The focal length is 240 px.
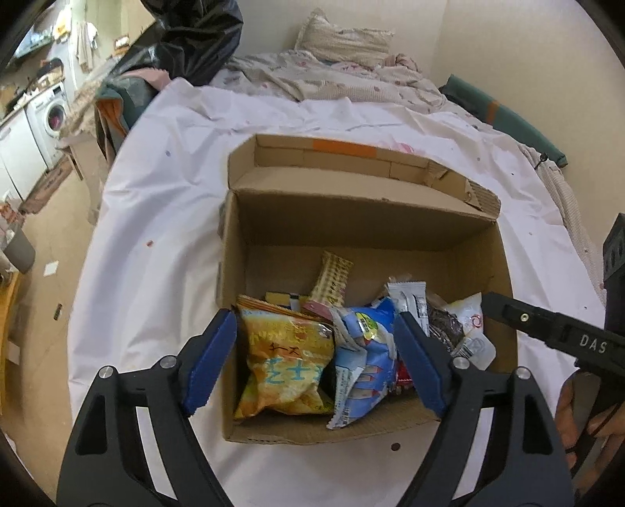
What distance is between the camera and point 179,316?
0.239m

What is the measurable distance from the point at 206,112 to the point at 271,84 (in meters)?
0.386

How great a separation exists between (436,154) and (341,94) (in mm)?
392

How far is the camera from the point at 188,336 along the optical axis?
229mm

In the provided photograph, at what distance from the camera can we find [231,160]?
17.2 centimetres

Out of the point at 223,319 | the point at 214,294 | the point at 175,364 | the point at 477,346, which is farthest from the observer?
the point at 214,294

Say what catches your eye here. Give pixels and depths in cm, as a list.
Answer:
- cardboard box [504,265]: 20.2 cm

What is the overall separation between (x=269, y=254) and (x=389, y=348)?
161mm

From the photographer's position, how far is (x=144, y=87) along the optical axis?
28.9 centimetres

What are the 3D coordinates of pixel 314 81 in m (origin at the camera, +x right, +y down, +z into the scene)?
(0.001, -0.599, 0.704)

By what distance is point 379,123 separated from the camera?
61.8 centimetres

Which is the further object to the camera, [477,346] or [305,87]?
[305,87]

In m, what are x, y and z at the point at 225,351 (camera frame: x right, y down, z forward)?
(-0.040, 0.046, 0.097)

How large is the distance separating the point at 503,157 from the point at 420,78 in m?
0.632

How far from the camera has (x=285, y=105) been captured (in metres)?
0.637

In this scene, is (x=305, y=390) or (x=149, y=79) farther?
(x=149, y=79)

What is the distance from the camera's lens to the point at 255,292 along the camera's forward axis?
0.805 feet

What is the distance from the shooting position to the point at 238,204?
0.184m
